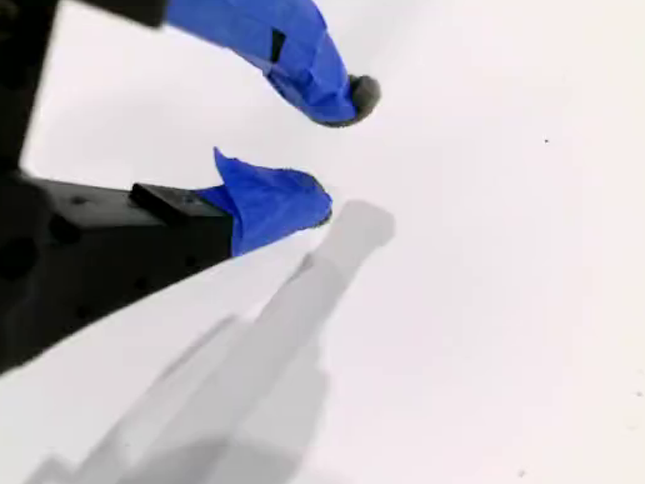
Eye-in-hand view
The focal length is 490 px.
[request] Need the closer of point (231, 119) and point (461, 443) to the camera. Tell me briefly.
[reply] Looking at point (231, 119) and point (461, 443), what sits nearer the lens is point (461, 443).
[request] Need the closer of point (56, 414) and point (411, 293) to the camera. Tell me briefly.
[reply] Looking at point (56, 414) and point (411, 293), what sits nearer the lens is point (411, 293).
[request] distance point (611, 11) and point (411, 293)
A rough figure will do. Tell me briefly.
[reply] Straight-line distance, point (611, 11) to point (411, 293): 10 centimetres.
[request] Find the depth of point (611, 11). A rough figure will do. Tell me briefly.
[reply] Point (611, 11) sits 14 centimetres from the camera.
